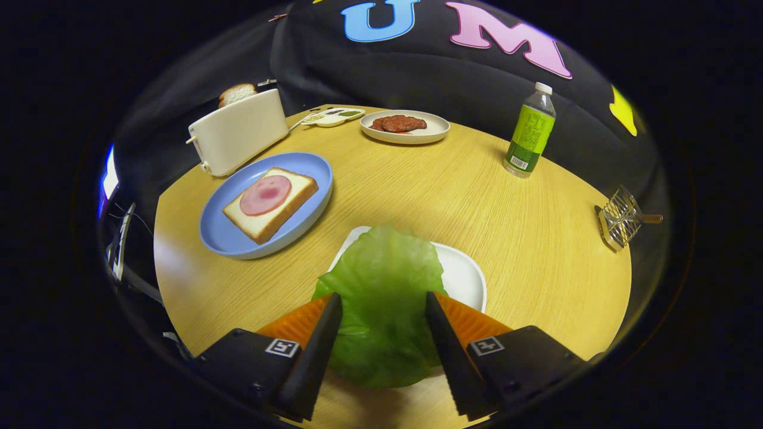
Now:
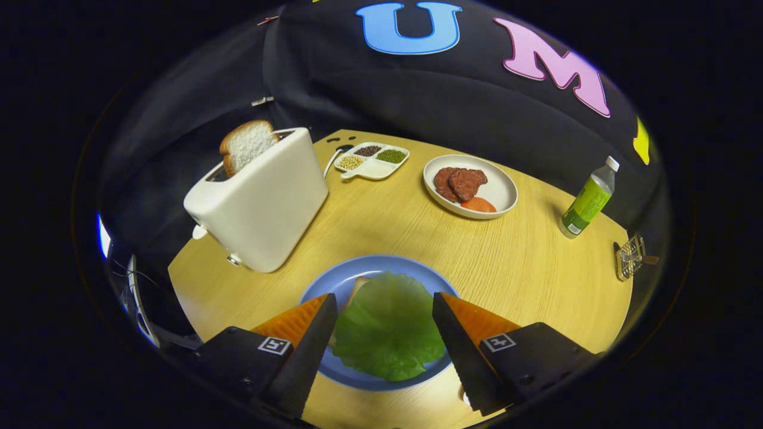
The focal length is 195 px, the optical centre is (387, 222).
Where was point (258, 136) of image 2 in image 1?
[244, 92]
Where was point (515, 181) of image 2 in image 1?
[463, 132]
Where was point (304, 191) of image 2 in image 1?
[265, 125]
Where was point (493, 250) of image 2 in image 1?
[400, 164]
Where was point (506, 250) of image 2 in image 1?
[416, 166]
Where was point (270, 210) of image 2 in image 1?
[237, 130]
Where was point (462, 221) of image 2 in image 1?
[381, 147]
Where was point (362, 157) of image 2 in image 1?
[326, 115]
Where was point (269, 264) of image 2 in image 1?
[225, 168]
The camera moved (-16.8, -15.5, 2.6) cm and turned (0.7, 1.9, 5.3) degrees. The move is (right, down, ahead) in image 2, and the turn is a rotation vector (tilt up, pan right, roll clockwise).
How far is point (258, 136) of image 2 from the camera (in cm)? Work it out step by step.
Match in image 1: (244, 92)
Lens distortion: too large to triangulate
Estimated depth ≈ 19.4 cm
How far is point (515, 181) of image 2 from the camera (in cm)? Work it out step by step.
Match in image 1: (463, 132)
Lens distortion: too large to triangulate
Estimated depth ≈ 40.6 cm
